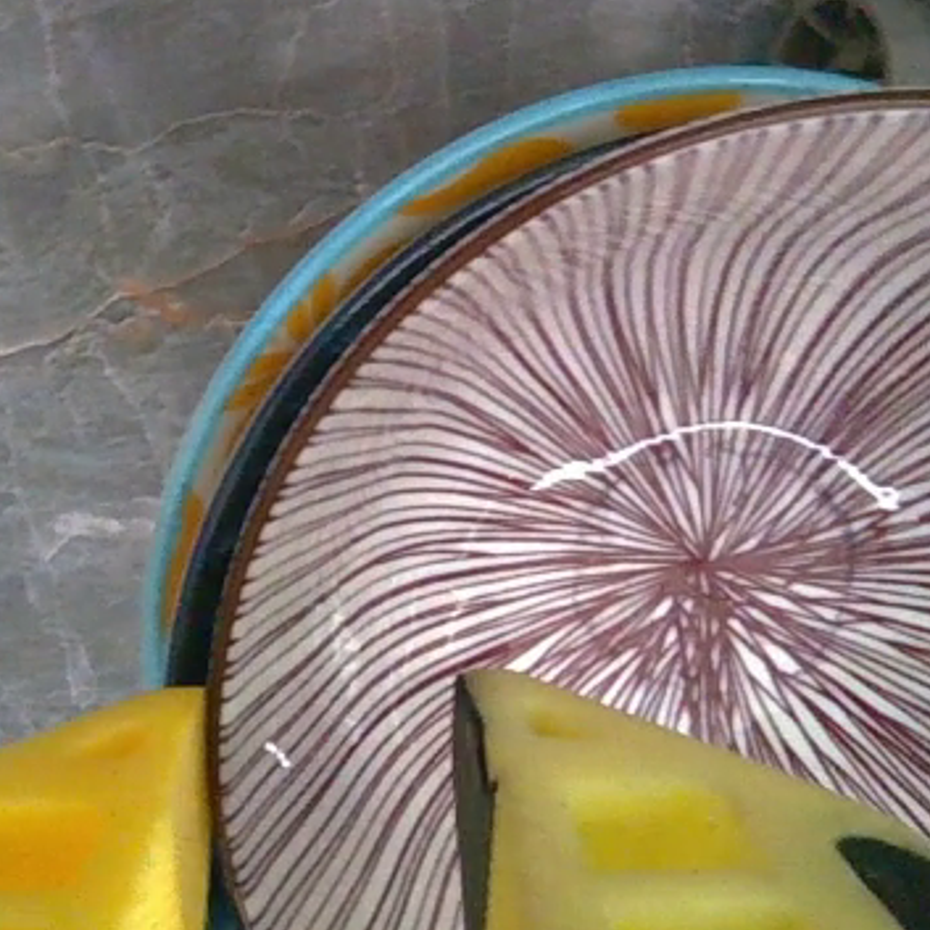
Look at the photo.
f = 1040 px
distance from fingertips to the rack wheel near column 894, row 14: 10.5 cm
